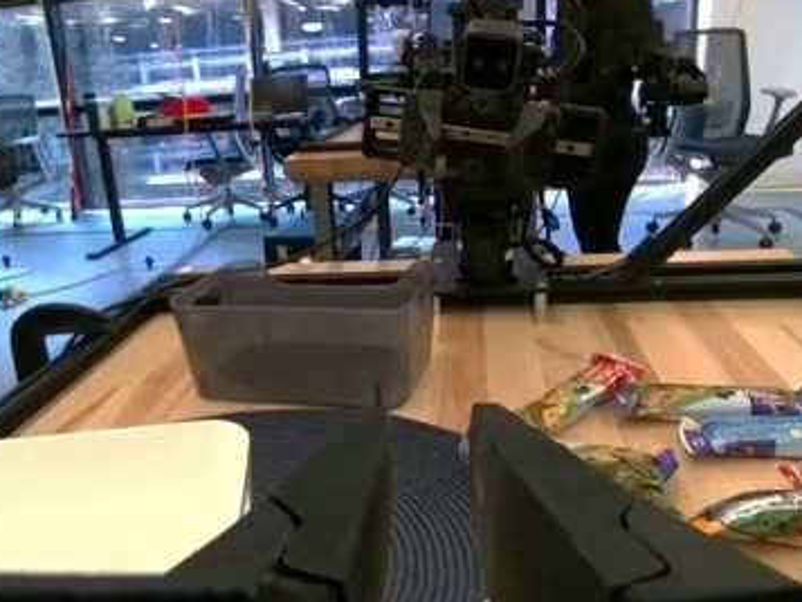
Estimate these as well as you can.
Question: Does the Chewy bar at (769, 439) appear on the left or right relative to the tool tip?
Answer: right

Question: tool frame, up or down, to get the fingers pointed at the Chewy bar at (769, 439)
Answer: Down.

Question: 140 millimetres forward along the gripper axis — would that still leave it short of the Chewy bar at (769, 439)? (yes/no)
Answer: Yes.

